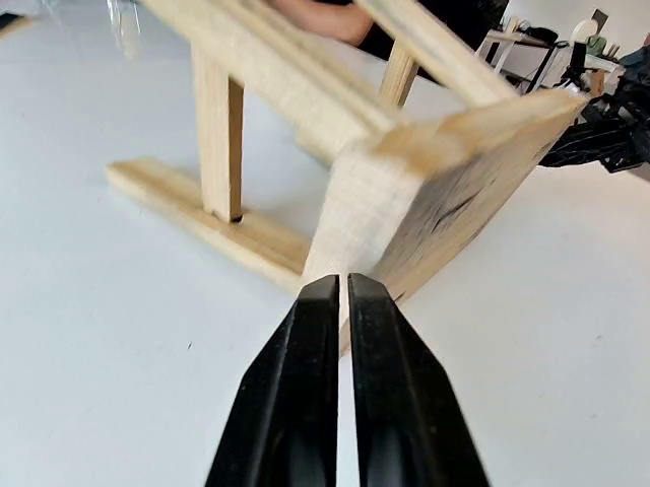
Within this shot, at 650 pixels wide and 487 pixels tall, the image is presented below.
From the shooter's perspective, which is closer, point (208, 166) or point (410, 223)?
point (410, 223)

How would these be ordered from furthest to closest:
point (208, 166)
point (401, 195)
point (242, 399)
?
point (208, 166)
point (401, 195)
point (242, 399)

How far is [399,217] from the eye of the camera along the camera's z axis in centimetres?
8.6

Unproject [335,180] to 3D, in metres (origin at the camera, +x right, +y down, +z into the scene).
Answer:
(0.000, -0.025, 0.092)

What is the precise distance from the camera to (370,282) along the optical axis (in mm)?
85

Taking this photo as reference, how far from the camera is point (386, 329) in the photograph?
0.067m

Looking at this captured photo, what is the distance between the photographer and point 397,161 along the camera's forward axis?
0.081 m

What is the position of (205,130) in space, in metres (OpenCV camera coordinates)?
(-0.077, -0.079, 0.183)

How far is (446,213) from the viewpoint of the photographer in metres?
0.121

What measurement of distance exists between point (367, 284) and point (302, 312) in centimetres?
2.1

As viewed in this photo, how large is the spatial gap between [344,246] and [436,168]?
3.7 centimetres

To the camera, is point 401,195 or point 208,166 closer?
point 401,195

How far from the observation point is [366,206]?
0.090 metres

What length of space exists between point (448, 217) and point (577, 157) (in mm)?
238

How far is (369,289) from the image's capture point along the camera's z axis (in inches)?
3.15

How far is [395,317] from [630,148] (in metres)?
0.317

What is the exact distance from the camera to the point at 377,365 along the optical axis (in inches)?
2.38

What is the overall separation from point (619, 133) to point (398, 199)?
29.6cm

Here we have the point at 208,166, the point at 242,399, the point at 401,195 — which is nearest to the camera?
the point at 242,399

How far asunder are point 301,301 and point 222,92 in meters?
0.139

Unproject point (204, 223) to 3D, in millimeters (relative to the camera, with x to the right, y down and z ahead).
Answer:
(-89, -27, 210)

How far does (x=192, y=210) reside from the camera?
0.716ft
